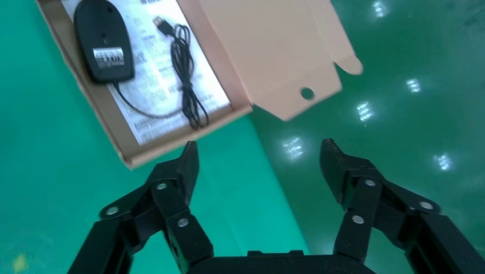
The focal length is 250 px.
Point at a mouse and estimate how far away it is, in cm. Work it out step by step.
Location: (100, 27)
Edges: (79, 47), (128, 33)
Apparent span = √((128 - 79)² + (47 - 33)²) = 51 px
Real span ≈ 6.2 cm
Depth = focal length · real span / apparent span = 250 · 6.2 / 51 = 30.4 cm
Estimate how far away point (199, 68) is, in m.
0.39
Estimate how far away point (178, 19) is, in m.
0.39
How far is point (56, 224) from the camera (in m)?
0.29
